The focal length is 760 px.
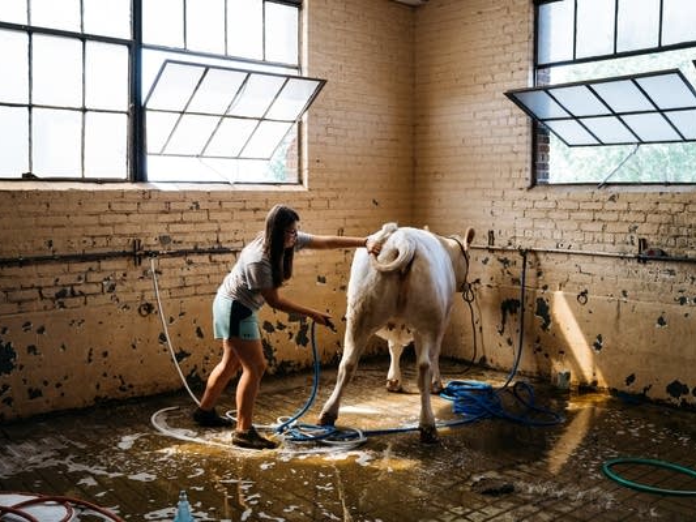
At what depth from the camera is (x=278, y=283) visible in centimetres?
528

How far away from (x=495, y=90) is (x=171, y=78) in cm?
334

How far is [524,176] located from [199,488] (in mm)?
4640

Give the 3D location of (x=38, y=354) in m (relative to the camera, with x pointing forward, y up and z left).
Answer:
(6.05, -0.74, 2.44)

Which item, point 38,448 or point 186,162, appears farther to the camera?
point 186,162

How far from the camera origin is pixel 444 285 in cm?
603

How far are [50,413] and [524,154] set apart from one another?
4.99 m

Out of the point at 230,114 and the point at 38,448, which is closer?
the point at 38,448

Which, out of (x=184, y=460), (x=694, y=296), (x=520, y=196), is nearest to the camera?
(x=184, y=460)

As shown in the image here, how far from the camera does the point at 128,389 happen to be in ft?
21.5

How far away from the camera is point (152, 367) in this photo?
6704 millimetres

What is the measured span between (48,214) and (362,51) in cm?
384

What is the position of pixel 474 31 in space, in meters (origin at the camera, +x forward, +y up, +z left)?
(8.06, 2.44, -1.35)

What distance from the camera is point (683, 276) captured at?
253 inches

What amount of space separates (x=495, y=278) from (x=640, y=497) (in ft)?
11.9

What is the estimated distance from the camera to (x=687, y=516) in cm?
424

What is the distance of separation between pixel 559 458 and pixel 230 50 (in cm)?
469

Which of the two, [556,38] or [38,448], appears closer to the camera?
[38,448]

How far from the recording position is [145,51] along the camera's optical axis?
21.9 ft

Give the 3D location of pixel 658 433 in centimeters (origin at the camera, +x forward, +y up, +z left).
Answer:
(575, -132, -237)

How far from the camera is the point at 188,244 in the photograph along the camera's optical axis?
6898 mm

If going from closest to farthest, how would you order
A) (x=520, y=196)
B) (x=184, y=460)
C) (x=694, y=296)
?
(x=184, y=460), (x=694, y=296), (x=520, y=196)

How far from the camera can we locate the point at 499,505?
4.36m
